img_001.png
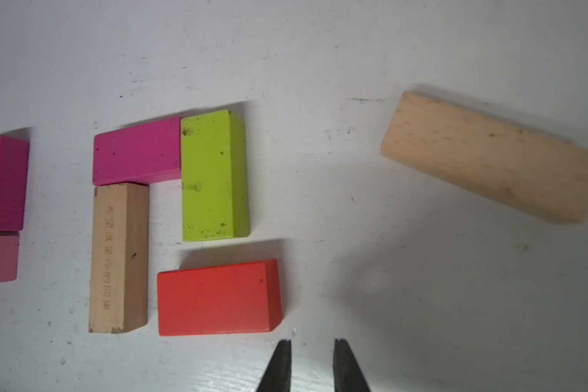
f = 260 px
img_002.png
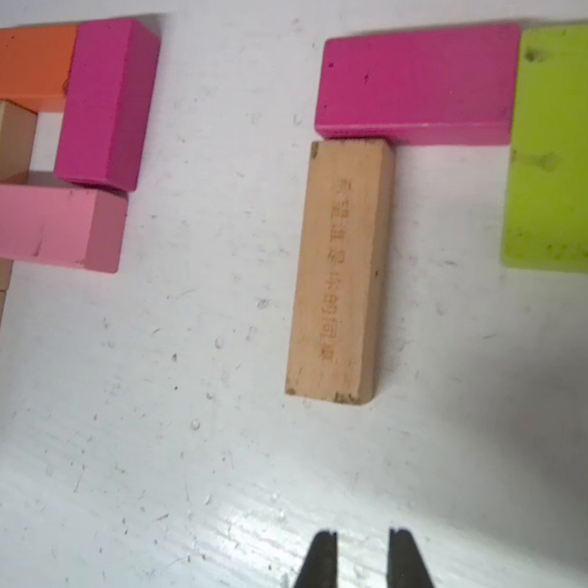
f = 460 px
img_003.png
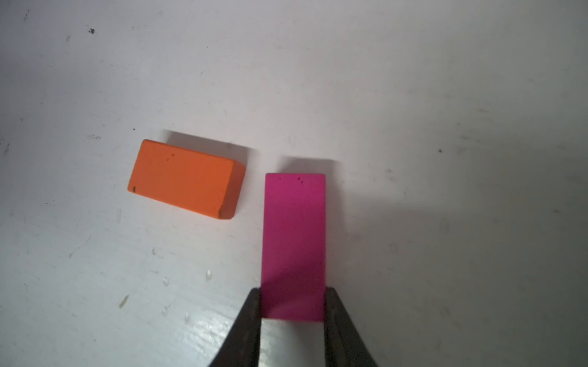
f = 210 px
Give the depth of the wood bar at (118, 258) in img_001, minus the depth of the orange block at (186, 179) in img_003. 32 millimetres
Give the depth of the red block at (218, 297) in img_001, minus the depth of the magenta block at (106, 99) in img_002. -53 millimetres
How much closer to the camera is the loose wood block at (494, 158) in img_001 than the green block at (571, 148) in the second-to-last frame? 20 millimetres
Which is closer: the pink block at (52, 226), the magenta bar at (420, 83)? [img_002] The magenta bar
